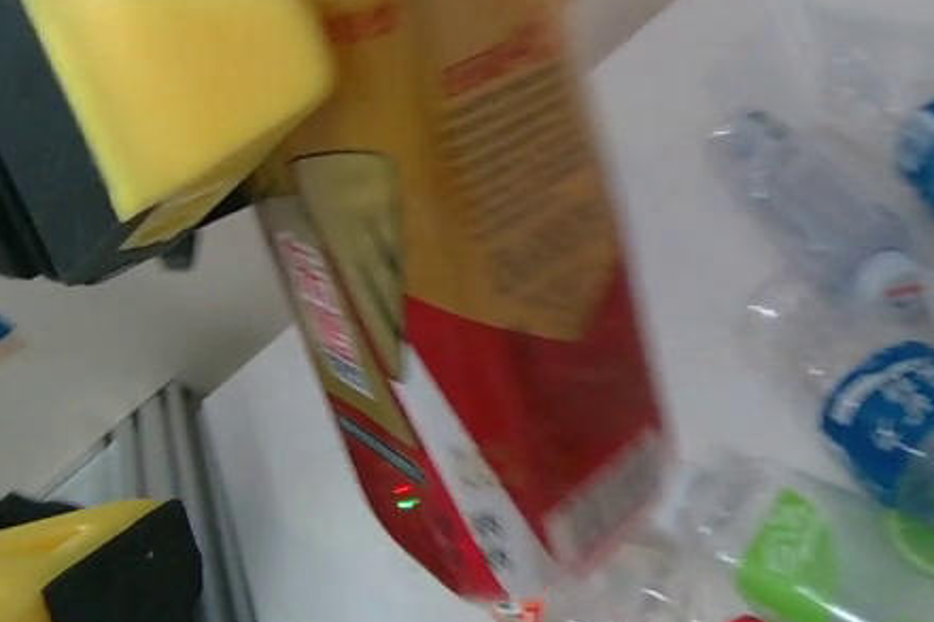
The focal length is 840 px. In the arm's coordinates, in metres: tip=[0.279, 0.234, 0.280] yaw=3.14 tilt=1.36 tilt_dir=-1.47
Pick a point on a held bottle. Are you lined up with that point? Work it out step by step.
Held bottle: pixel (470, 162)
Where the gripper would land, going straight down: below the picture
Gap right in the picture ≈ -0.014 m
Gap up in the picture ≈ 0.062 m
Picture right, in the arm's axes = (cos(yaw), sin(yaw)) = (cos(3.14), sin(3.14)) = (-1.000, 0.002)
Picture up, in the arm's axes = (-sin(yaw), cos(yaw)) = (-0.002, -1.000)
Move = gap right · picture right + gap up · picture up = -0.014 · (-1.000, 0.002) + 0.062 · (-0.002, -1.000) = (0.014, -0.062) m
New position = tip + move = (0.279, 0.234) + (0.014, -0.062) = (0.293, 0.172) m
Length of the move = √(0.014² + (-0.062)²) = 0.064 m
Lined up (within 0.02 m)? 0.064 ≥ 0.02, so no
